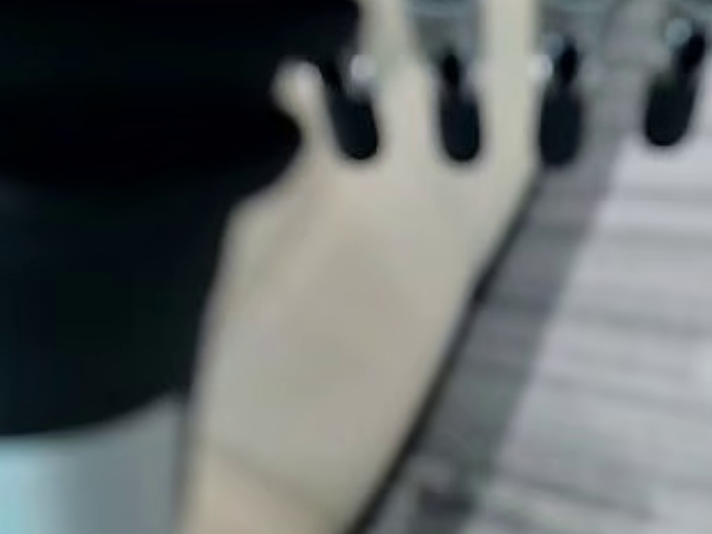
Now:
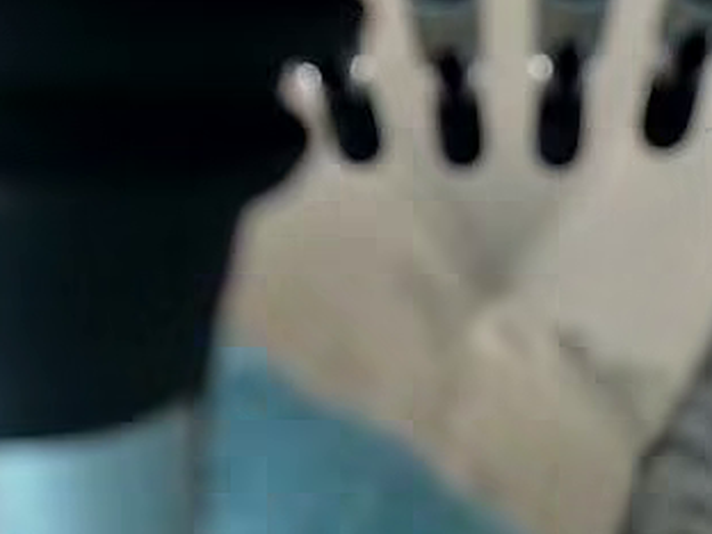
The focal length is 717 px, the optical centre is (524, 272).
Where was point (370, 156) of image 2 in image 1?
on the gripper
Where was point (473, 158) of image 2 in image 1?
on the gripper
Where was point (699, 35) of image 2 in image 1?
on the gripper
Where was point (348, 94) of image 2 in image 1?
on the gripper
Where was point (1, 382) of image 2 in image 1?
on the gripper
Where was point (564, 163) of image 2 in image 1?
on the gripper
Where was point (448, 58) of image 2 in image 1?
on the gripper
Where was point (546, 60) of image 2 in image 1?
on the gripper
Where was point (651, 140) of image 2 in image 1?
on the gripper
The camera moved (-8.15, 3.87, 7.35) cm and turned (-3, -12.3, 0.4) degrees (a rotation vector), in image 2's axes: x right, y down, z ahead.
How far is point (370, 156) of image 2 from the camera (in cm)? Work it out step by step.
Match in image 1: it moves with the camera, so can't triangulate
Depth ≈ 14.0 cm
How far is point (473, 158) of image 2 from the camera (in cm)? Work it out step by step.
Match in image 1: it moves with the camera, so can't triangulate
Depth ≈ 14.0 cm
